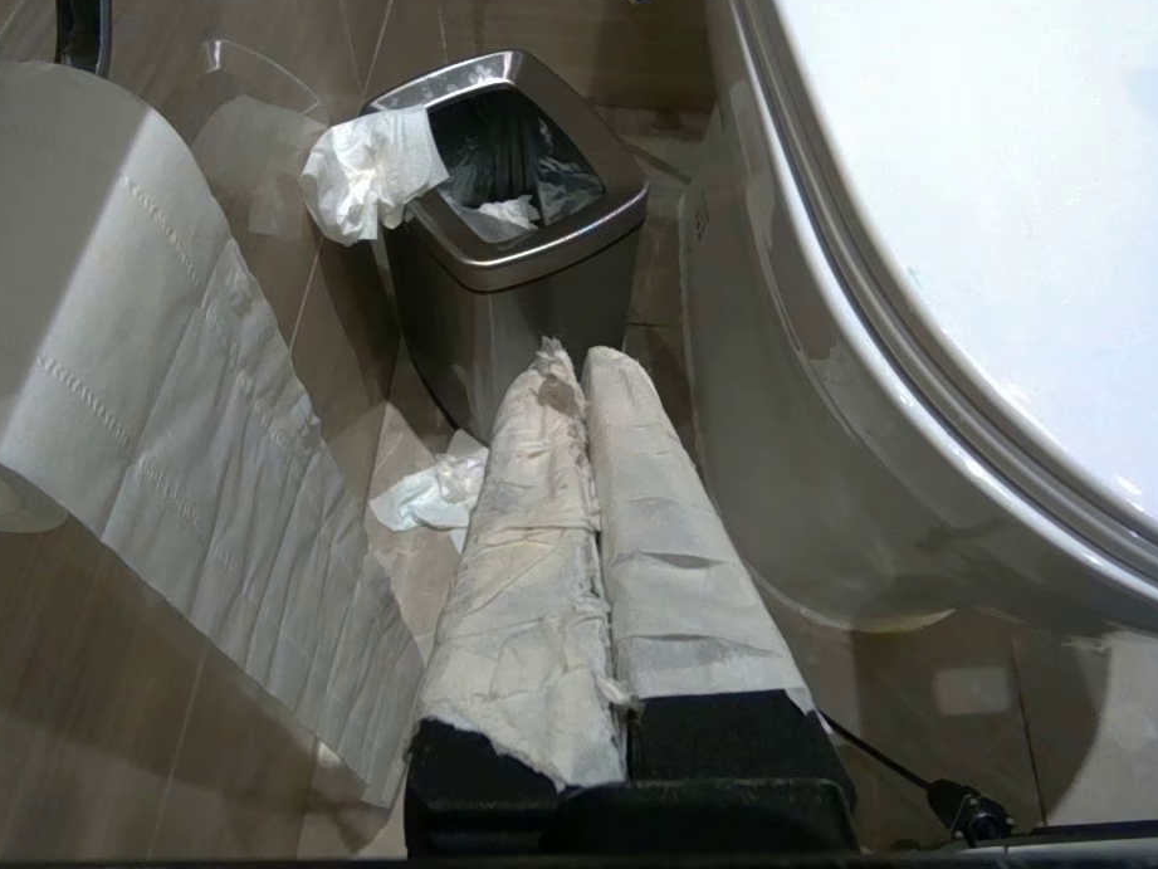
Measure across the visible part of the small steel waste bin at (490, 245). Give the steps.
Actual size ≈ 21.8 cm
Endpoints: (390, 267), (643, 214)
Size in the image = √((643 - 390)² + (267 - 214)²) = 258 px
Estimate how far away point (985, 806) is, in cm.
51.6
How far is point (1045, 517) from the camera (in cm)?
34.3
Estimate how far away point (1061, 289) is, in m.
0.363
